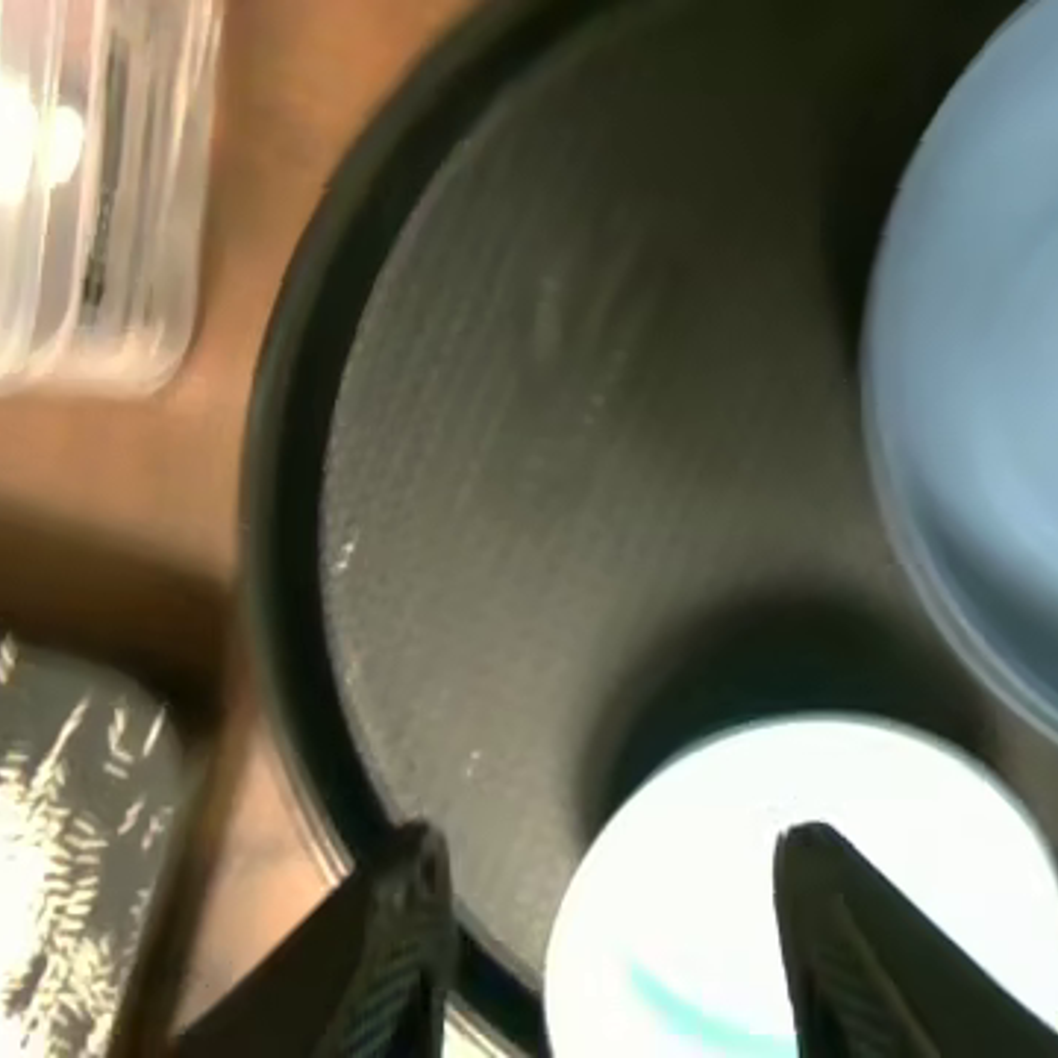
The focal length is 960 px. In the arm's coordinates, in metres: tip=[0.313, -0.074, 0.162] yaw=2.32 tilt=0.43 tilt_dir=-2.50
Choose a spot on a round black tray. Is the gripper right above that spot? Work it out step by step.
Round black tray: at (565, 548)
Spot straight below the gripper: (582, 636)
Offset right in the picture ~ -0.005 m
Offset up in the picture ~ 0.024 m
Picture right, in the arm's axes = (cos(yaw), sin(yaw)) = (cos(2.32), sin(2.32)) = (-0.681, 0.732)
Picture up, in the arm's axes = (-sin(yaw), cos(yaw)) = (-0.732, -0.681)
Move = offset right * picture right + offset up * picture up = -0.005 * (-0.681, 0.732) + 0.024 * (-0.732, -0.681) = (-0.014, -0.020) m
Goal = tip + move = (0.313, -0.074) + (-0.014, -0.020) = (0.299, -0.094) m
Length of the move = sqrt((-0.014)**2 + (-0.020)**2) = 0.024 m
Lined up (within 0.02 m)? 0.024 >= 0.02, so no
